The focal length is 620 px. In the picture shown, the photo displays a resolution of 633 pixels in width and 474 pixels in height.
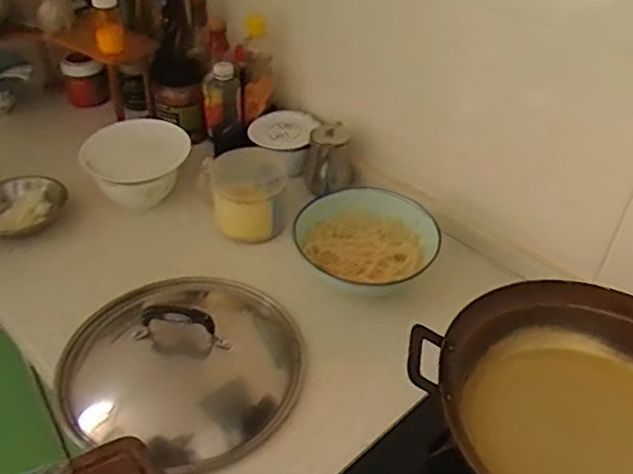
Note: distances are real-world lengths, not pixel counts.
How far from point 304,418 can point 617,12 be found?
150.1cm

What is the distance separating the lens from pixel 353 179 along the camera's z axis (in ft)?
3.44

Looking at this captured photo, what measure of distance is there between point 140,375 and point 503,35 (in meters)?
1.23

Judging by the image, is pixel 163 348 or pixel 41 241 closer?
pixel 163 348

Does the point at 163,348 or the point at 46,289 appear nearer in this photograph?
the point at 163,348

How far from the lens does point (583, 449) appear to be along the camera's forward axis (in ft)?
1.78

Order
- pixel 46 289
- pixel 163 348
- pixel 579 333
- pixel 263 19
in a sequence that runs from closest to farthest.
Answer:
pixel 579 333, pixel 163 348, pixel 46 289, pixel 263 19

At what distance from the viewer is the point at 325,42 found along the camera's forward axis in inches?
44.22

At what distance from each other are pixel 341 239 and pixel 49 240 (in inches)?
16.62

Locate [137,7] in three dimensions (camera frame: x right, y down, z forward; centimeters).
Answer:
(-33.9, -43.4, 117.3)

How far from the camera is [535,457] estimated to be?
0.53 meters

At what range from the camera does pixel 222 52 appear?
106.5 centimetres

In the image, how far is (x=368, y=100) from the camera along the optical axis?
1250 millimetres

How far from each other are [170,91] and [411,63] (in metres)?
0.52

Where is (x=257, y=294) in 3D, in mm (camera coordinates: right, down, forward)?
(-75, 72, 784)

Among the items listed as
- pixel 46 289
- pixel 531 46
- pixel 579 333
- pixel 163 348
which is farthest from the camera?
pixel 531 46

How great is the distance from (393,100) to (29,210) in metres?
0.73

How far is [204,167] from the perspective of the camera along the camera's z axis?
95.1 cm

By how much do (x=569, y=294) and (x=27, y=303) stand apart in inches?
27.61

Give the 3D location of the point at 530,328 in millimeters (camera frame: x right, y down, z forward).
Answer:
(220, 94, 638)

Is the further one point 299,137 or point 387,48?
point 387,48

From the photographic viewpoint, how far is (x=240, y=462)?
66.3cm

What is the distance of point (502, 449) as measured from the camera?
1.723 ft
